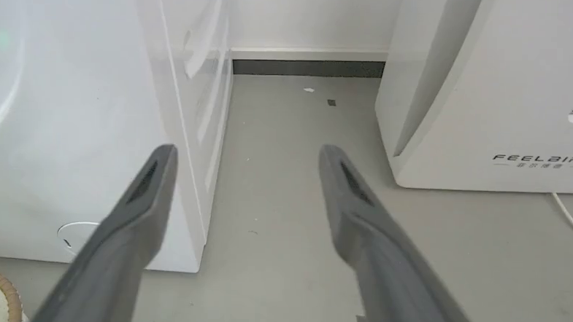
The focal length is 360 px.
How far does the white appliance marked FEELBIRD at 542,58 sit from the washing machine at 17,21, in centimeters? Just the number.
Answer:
51.0
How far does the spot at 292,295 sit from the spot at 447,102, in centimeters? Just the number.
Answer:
32.1
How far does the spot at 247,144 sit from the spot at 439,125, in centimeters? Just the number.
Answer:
33.5
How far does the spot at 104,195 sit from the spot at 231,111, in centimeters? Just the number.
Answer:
44.0
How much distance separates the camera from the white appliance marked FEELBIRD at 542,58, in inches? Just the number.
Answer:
16.5
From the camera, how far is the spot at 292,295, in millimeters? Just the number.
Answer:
502
